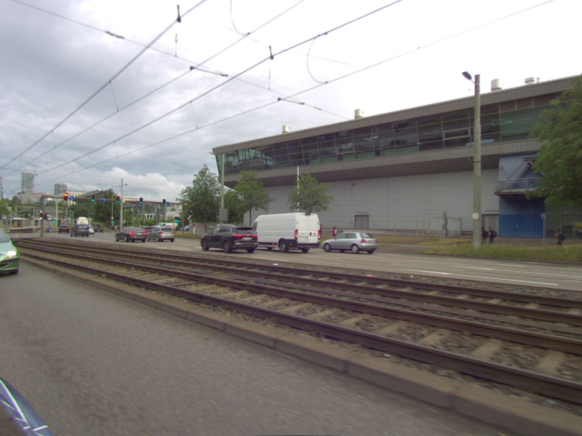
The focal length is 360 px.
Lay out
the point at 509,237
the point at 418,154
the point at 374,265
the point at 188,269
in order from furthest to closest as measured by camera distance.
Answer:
the point at 418,154 > the point at 509,237 > the point at 374,265 > the point at 188,269

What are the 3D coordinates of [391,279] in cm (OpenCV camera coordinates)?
(281, 168, 1006)

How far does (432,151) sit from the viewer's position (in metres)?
43.5

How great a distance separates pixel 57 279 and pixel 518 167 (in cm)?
4185

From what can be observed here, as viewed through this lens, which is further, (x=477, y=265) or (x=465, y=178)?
(x=465, y=178)

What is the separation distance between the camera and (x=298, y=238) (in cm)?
2172

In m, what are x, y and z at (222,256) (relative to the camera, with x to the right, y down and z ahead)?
(-3.79, 2.08, 20.17)

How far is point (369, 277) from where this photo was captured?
9.62 meters

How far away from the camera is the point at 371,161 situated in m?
48.4

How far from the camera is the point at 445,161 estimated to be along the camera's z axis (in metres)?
42.6

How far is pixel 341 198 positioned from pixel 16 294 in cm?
5040

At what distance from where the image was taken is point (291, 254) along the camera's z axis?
22342 millimetres

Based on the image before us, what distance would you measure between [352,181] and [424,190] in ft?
36.3

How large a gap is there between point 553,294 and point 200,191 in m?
49.3

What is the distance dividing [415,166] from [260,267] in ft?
122

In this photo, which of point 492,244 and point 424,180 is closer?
point 492,244

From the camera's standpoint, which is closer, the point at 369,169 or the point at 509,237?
the point at 509,237

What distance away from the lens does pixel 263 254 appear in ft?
68.3

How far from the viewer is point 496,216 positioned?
139 feet

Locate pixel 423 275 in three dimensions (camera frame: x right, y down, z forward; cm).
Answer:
(416, 175, 1126)

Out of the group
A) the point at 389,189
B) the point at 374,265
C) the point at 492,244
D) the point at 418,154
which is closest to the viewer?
the point at 374,265

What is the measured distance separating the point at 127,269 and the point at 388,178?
1694 inches

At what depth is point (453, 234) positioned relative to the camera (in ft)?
131
